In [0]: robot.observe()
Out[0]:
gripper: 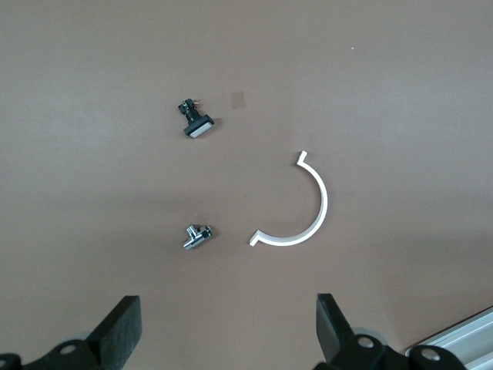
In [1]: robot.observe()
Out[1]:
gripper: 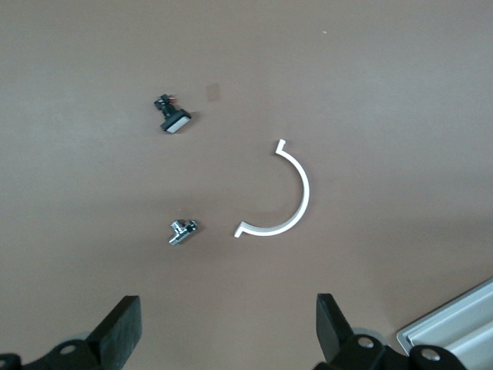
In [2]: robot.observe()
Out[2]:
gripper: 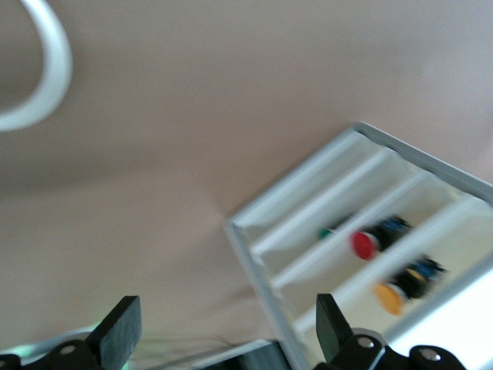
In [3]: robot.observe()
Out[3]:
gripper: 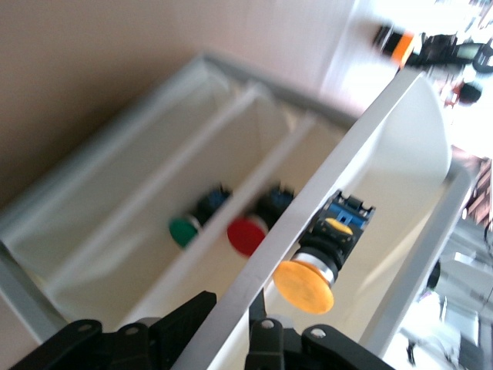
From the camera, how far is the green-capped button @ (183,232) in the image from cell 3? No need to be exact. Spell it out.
Thirty centimetres
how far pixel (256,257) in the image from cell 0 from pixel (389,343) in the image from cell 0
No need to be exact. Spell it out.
Thirty centimetres
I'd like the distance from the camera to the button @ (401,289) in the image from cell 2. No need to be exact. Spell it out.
Thirty-three centimetres
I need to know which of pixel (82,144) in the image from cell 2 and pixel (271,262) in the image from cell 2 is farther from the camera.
Pixel (271,262) in the image from cell 2
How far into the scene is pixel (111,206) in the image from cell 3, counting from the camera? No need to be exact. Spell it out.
Twenty-nine centimetres
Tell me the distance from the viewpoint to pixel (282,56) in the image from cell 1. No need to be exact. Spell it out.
Fifty-one centimetres
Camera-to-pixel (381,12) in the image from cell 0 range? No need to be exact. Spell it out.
Forty-nine centimetres
